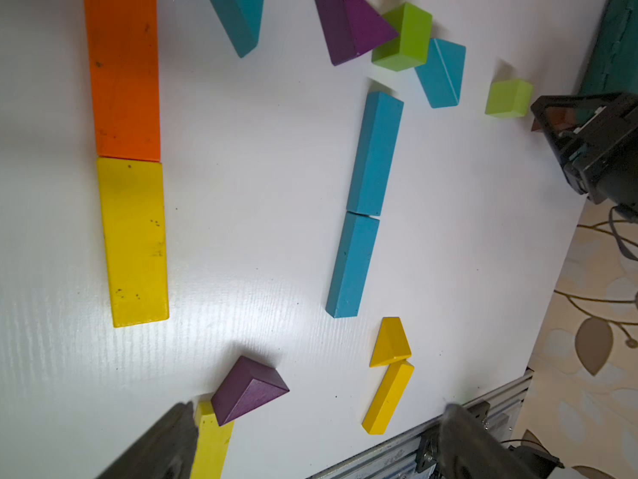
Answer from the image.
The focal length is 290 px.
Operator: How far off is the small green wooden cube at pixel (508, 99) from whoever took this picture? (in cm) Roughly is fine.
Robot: 30
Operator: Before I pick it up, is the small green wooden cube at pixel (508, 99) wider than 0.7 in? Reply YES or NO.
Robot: YES.
